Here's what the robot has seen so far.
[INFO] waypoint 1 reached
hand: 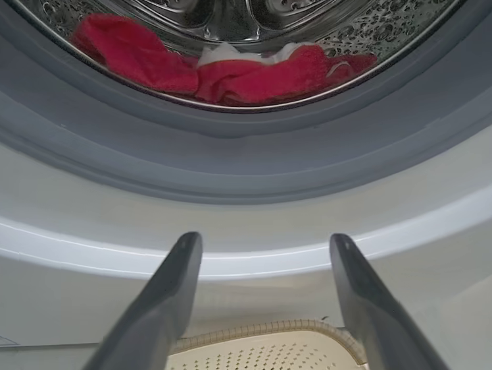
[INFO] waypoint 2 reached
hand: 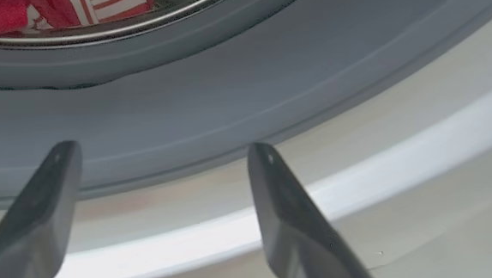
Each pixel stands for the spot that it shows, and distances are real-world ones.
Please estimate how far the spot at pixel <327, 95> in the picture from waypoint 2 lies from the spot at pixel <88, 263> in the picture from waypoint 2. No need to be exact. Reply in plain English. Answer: That's roughly 14 cm.
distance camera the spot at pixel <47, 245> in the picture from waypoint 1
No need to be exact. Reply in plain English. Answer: That's 21 cm.
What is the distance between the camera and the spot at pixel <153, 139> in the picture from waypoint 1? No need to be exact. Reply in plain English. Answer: Maybe 20 cm.
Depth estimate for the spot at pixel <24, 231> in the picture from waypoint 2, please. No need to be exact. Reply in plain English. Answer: That's 7 cm.
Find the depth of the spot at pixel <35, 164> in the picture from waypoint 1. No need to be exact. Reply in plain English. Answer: The camera is 17 cm from the spot at pixel <35, 164> in the picture from waypoint 1.
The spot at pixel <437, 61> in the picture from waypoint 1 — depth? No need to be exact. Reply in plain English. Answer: 16 cm or so.
